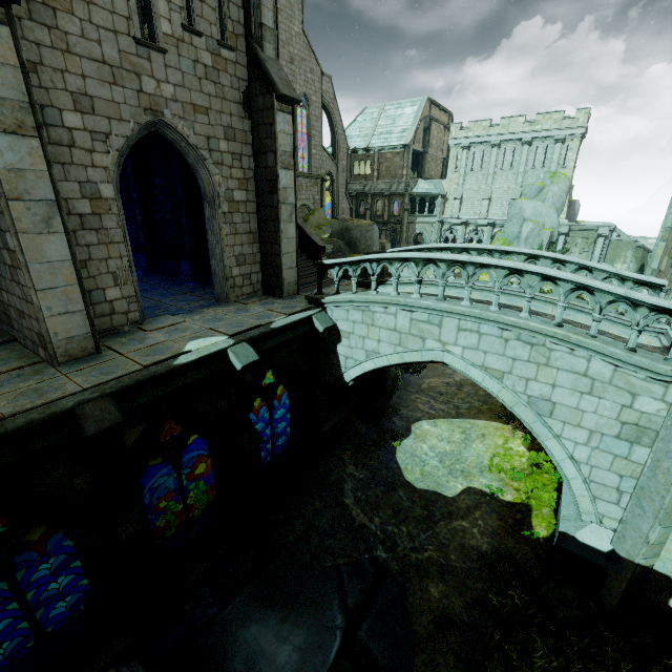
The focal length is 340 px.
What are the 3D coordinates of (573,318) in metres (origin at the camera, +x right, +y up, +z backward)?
(6.52, 0.47, -9.21)

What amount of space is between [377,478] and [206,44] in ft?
46.2

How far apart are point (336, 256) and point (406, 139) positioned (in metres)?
32.9

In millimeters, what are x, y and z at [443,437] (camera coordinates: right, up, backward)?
(4584, -4316, -14312)

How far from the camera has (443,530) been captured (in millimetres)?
10477

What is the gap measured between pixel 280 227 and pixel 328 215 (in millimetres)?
30635

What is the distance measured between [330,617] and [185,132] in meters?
13.0

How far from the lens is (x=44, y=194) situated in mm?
6086

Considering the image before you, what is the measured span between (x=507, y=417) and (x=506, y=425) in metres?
0.62

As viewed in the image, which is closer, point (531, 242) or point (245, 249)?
point (245, 249)

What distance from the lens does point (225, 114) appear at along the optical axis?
382 inches

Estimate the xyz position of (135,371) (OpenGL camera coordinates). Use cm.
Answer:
(-397, -70, -667)

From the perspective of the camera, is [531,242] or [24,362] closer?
[24,362]

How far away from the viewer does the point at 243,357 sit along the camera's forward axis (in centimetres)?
805

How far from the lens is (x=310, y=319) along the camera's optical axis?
1048 cm

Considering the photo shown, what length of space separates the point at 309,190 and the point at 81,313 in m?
32.1

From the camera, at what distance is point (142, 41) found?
7.61m

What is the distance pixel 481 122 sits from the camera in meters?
38.9

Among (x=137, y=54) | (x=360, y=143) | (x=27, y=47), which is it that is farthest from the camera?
(x=360, y=143)

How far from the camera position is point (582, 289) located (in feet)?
23.3

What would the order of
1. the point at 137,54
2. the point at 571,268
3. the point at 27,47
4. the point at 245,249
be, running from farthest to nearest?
the point at 245,249, the point at 571,268, the point at 137,54, the point at 27,47

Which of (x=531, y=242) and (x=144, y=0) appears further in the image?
(x=531, y=242)

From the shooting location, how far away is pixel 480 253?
35.7 feet
